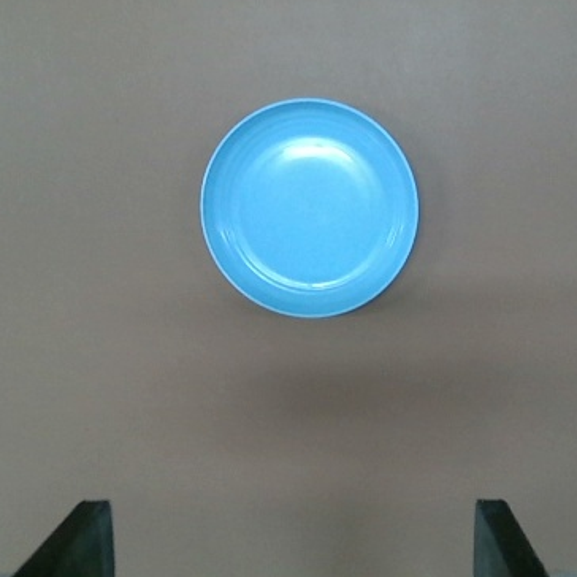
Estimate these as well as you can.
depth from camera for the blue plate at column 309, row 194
The camera sees the blue plate at column 309, row 194 at a depth of 56.8 centimeters.
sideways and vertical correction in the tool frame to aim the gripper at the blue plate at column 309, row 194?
Aligning the claw with the blue plate at column 309, row 194 in the end effector's frame takes 1.3 centimeters left and 10.7 centimeters up.
